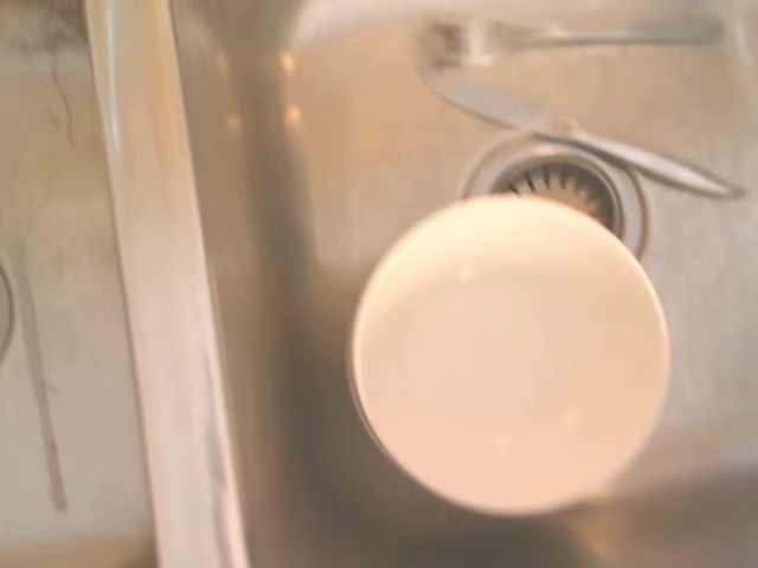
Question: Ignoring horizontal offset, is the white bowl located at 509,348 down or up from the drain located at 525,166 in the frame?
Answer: down

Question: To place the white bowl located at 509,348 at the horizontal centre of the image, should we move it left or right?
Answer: left

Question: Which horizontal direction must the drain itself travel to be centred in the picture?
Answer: left

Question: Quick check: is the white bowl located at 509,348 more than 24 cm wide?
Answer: no

